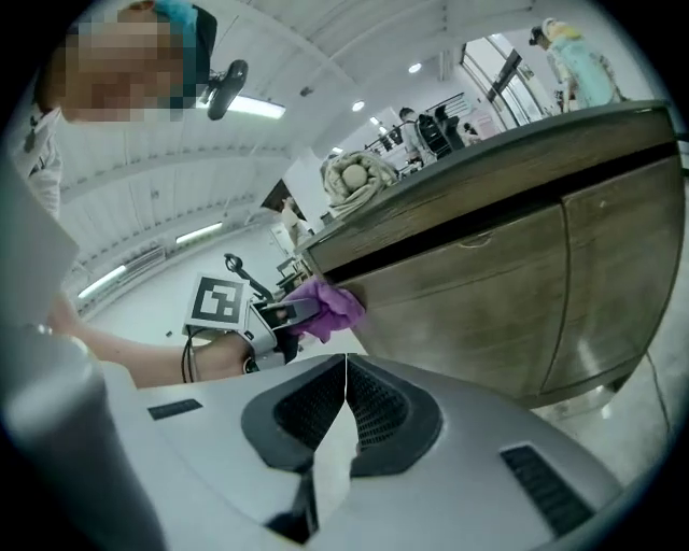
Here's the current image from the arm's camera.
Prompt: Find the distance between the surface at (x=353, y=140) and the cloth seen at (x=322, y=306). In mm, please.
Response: Approx. 4151 mm.

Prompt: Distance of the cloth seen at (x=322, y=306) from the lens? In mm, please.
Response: Approx. 277 mm.

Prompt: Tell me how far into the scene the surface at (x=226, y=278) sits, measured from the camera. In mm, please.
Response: Approx. 168 mm.

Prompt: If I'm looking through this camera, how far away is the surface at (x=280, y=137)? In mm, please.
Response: Approx. 2312 mm.

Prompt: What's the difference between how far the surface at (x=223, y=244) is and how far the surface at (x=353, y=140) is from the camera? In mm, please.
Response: Approx. 1010 mm.

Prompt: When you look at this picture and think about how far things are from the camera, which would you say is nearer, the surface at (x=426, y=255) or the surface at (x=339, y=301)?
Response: The surface at (x=426, y=255).

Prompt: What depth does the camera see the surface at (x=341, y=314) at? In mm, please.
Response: Approx. 288 mm.

